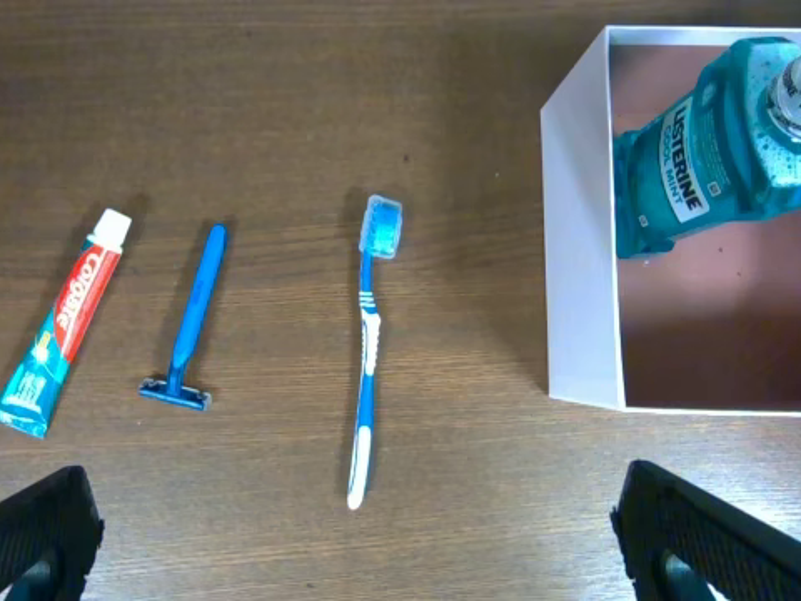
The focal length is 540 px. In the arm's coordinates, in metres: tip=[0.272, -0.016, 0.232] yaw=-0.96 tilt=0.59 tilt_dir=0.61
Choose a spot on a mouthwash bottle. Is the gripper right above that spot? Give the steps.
Mouthwash bottle: at (721, 164)
Where the gripper would land: (357, 410)
Error right in the image ≈ 0.156 m
Error up in the image ≈ 0.113 m
Image right, in the arm's axes = (cos(yaw), sin(yaw)) = (cos(-0.96), sin(-0.96)) = (0.574, -0.819)
Image up, in the arm's axes = (-sin(yaw), cos(yaw)) = (0.819, 0.574)
Move = error right × image right + error up × image up = 0.156 × (0.574, -0.819) + 0.113 × (0.819, 0.574) = (0.182, -0.063) m
Goal = tip + move = (0.272, -0.016) + (0.182, -0.063) = (0.454, -0.079) m
Length of the move = √(0.182² + (-0.063)²) = 0.193 m
Lined up (within 0.02 m)? 0.193 ≥ 0.02, so no
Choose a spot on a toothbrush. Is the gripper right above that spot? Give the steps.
Toothbrush: at (381, 231)
Where the gripper would land: (357, 410)
Error right in the image ≈ 0.012 m
Error up in the image ≈ 0.108 m
Image right, in the arm's axes = (cos(yaw), sin(yaw)) = (cos(-0.96), sin(-0.96)) = (0.574, -0.819)
Image up, in the arm's axes = (-sin(yaw), cos(yaw)) = (0.819, 0.574)
Move = error right × image right + error up × image up = 0.012 × (0.574, -0.819) + 0.108 × (0.819, 0.574) = (0.095, 0.052) m
Goal = tip + move = (0.272, -0.016) + (0.095, 0.052) = (0.367, 0.036) m
Length of the move = √(0.095² + 0.052²) = 0.108 m
Lined up (within 0.02 m)? 0.108 ≥ 0.02, so no
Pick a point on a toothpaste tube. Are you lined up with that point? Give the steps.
Toothpaste tube: at (24, 408)
Where the gripper would land: (357, 410)
Error right in the image ≈ -0.198 m
Error up in the image ≈ -0.002 m
Image right, in the arm's axes = (cos(yaw), sin(yaw)) = (cos(-0.96), sin(-0.96)) = (0.574, -0.819)
Image up, in the arm's axes = (-sin(yaw), cos(yaw)) = (0.819, 0.574)
Move = error right × image right + error up × image up = -0.198 × (0.574, -0.819) + (-0.002) × (0.819, 0.574) = (-0.115, 0.161) m
Goal = tip + move = (0.272, -0.016) + (-0.115, 0.161) = (0.157, 0.145) m
Length of the move = √((-0.115)² + 0.161²) = 0.198 m
Lined up (within 0.02 m)? 0.198 ≥ 0.02, so no
